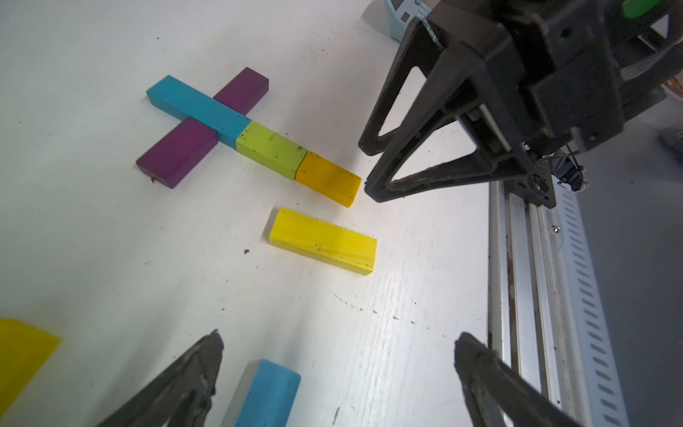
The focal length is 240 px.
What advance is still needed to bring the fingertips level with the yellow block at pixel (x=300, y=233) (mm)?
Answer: 107 mm
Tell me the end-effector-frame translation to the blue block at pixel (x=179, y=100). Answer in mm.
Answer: 147 mm to the left / 73 mm up / 179 mm forward
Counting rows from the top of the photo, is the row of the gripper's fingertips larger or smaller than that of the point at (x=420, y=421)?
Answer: smaller
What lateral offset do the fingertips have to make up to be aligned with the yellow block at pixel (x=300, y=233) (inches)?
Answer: 1.2 in to the left
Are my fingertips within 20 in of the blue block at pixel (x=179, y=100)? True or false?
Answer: true
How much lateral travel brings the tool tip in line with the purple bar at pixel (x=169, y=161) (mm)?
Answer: 137 mm to the left
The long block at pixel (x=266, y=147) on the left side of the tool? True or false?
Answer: true
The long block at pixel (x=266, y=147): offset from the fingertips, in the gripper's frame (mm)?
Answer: 66 mm to the left / 36 mm up / 163 mm forward
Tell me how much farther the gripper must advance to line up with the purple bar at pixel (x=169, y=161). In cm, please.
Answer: 12.8 cm
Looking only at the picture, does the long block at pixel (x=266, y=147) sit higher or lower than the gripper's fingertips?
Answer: higher
